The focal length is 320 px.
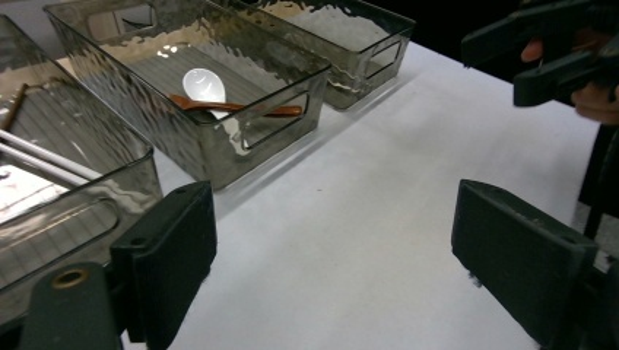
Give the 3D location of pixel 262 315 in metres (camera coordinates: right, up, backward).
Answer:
(-0.032, -0.095, -0.213)

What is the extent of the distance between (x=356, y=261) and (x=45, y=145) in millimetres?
296

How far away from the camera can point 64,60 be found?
0.376 m

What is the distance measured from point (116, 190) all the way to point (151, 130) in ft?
0.389

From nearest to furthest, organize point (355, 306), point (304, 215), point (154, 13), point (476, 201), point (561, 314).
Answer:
point (561, 314) < point (476, 201) < point (355, 306) < point (304, 215) < point (154, 13)

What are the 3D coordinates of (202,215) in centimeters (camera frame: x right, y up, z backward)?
(-3.0, -1.1, -9.0)

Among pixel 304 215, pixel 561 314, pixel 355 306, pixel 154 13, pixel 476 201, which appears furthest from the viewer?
pixel 154 13

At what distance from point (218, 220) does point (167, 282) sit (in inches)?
7.64

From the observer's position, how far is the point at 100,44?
0.372 m

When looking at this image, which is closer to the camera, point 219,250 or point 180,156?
point 219,250

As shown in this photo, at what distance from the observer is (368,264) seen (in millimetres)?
250

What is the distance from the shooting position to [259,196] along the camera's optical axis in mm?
283

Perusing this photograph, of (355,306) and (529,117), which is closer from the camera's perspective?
(355,306)

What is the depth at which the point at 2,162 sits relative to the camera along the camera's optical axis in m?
0.266

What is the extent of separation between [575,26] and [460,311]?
226 millimetres

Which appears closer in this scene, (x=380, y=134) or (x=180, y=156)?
(x=180, y=156)

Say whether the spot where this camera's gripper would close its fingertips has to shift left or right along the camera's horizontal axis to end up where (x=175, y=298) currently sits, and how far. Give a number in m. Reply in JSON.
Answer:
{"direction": "left", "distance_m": 0.041}

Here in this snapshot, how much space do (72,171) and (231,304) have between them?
18.0 cm

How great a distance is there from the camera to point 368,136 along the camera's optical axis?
0.363 meters

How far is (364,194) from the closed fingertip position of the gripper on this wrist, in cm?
19.2

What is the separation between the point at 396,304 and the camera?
231 millimetres

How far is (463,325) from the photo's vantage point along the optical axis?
22.6 cm

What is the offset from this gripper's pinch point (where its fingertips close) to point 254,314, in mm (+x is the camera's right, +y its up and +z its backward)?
(-46, -86, -99)

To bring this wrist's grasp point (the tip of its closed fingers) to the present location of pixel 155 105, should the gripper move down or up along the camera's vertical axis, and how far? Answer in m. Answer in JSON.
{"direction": "up", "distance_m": 0.064}

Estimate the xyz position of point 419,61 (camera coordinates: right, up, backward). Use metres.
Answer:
(0.181, 0.186, -0.516)

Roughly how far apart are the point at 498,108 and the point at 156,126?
0.440 metres

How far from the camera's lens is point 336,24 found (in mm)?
497
